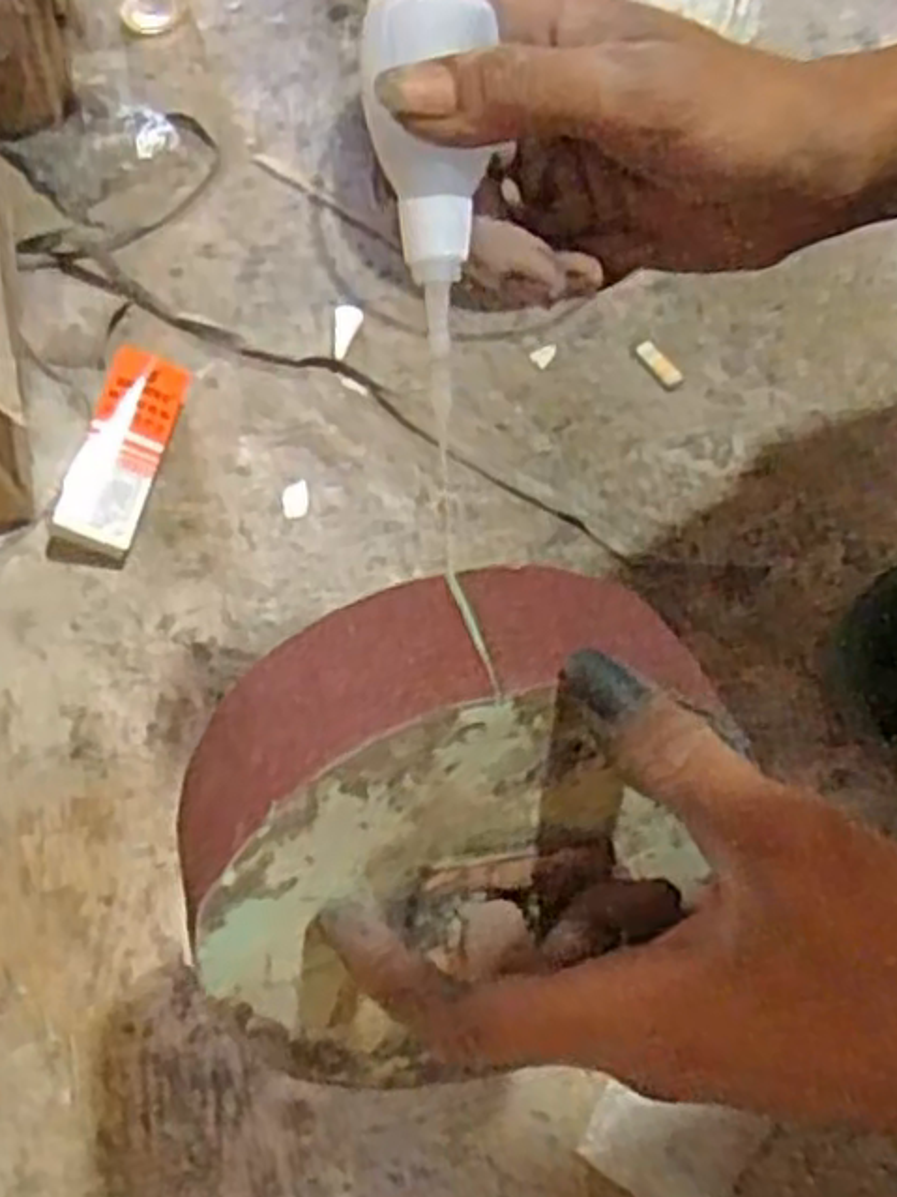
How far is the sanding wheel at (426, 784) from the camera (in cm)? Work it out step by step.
Edges: (643, 599), (256, 1051)
Real size ≈ 16.0 cm
Size in the image = √((643 − 256)² + (1051 − 599)²) = 595 px
Focal length ≈ 1190 px
Depth = focal length × real size ÷ size in the image = 1190 × 16.0 ÷ 595 = 32.0 cm
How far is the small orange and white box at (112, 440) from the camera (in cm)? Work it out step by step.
Edges: (156, 354), (82, 551)
Real size ≈ 10.9 cm
Size in the image = √((156 − 82)² + (551 − 354)²) = 210 px
Depth = focal length × real size ÷ size in the image = 1190 × 10.9 ÷ 210 = 61.8 cm
